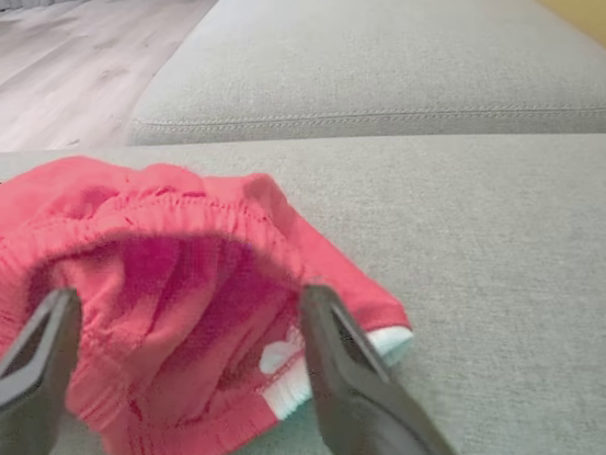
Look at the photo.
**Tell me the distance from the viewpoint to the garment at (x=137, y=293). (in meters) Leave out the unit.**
0.149

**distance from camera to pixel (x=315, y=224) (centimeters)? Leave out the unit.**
28.6

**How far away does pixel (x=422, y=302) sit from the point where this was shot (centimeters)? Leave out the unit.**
23.5

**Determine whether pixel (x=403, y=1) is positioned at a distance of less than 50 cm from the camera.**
No

